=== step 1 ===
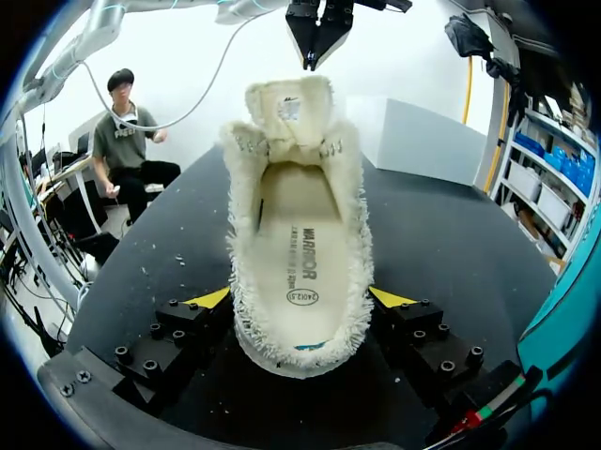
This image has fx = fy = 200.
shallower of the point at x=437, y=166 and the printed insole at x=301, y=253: the printed insole at x=301, y=253
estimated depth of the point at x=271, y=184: 0.163 meters
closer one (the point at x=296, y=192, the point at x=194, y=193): the point at x=296, y=192
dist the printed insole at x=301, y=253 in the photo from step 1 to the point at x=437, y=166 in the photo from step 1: 0.393 meters
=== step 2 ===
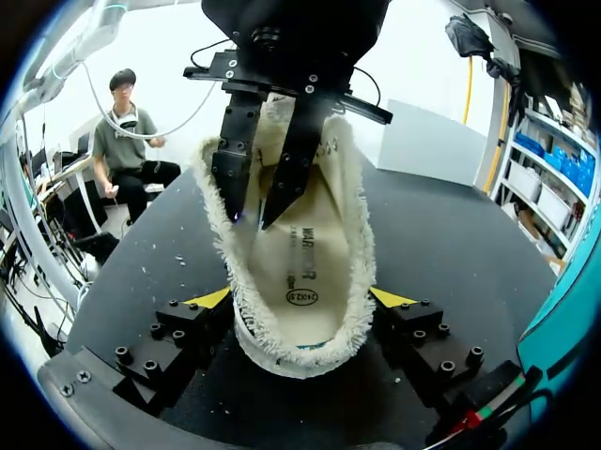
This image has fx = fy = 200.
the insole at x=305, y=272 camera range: 0.121 meters
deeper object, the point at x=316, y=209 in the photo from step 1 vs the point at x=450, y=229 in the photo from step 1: the point at x=450, y=229 in the photo from step 1
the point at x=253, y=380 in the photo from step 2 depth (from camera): 0.080 meters
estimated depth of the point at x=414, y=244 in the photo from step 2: 0.178 meters
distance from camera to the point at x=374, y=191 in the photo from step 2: 0.269 meters
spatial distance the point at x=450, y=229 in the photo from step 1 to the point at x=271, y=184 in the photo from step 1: 0.223 meters
